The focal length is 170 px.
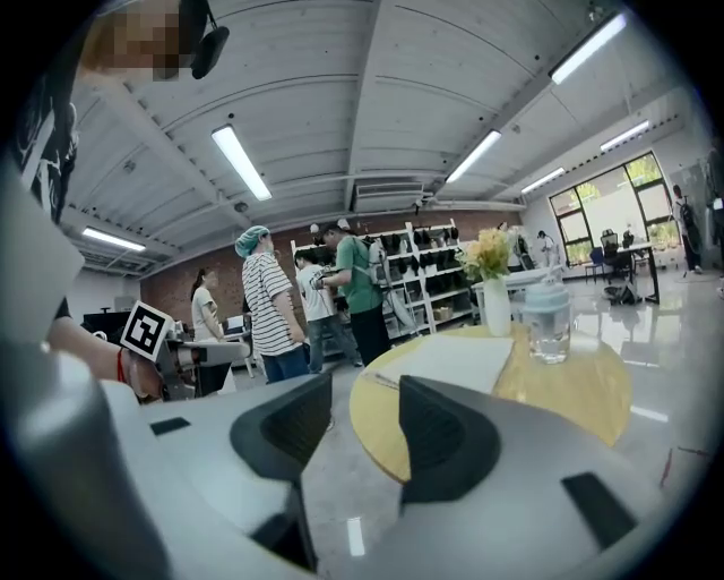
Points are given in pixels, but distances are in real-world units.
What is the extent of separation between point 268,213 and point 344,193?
1584 mm

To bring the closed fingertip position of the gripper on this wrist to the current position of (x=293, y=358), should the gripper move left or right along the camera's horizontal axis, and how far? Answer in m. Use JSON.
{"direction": "left", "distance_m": 0.480}

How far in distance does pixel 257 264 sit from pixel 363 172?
251.5 centimetres

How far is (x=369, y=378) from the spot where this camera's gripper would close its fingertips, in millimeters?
351

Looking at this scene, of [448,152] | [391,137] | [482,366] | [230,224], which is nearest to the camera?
[482,366]

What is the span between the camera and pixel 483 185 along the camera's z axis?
11.390 feet

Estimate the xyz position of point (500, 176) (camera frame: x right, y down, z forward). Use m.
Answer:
(3.328, -2.792, 3.071)

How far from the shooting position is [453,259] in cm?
313.8

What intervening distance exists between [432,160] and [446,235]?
4.715 feet

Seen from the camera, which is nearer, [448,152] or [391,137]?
[391,137]

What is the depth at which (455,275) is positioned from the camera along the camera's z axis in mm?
3176

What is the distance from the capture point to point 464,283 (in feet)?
10.478

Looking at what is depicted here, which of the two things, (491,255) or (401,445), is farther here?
(491,255)

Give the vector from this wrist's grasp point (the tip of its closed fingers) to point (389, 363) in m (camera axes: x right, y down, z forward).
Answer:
(0.074, 0.149, 0.339)

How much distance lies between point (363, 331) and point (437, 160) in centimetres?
318.9

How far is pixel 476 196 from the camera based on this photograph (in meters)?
4.039

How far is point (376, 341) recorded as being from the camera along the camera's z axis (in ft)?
4.643

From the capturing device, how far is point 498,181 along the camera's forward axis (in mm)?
3317

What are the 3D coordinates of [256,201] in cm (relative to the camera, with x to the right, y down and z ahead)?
(-192.2, -156.2, 251.3)

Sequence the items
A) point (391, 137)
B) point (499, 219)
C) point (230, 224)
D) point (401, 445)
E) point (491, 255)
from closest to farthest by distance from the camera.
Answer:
1. point (401, 445)
2. point (491, 255)
3. point (391, 137)
4. point (230, 224)
5. point (499, 219)

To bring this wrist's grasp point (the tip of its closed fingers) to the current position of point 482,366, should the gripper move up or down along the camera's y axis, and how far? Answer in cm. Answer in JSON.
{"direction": "down", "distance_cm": 11.6}

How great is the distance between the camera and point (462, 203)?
3.575m

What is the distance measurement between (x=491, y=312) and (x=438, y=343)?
190mm

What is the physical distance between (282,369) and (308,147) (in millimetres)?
2546

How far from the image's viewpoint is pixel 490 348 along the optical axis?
37.9cm

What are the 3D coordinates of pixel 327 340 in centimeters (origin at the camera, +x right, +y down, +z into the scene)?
(-58.5, 78.7, 255.1)
